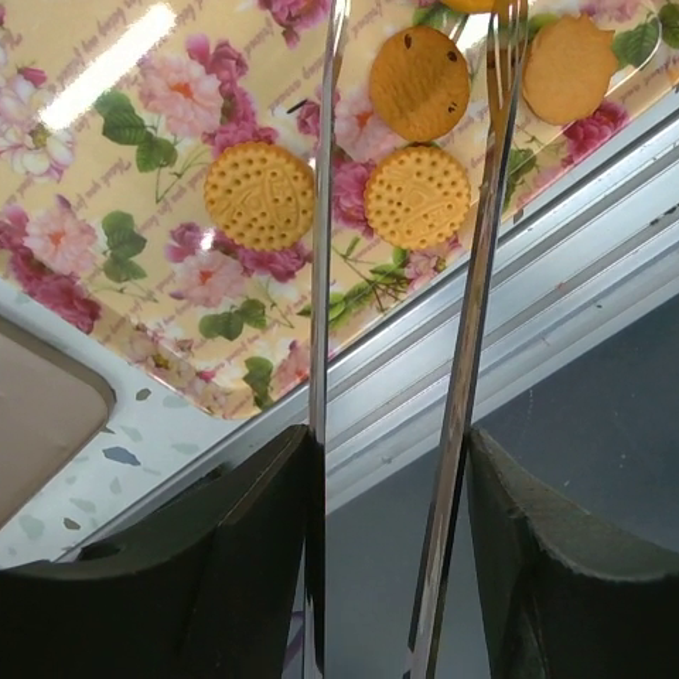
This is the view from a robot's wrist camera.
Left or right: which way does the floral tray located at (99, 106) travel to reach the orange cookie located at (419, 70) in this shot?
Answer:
Right.
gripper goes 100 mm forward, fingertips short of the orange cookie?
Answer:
Yep.
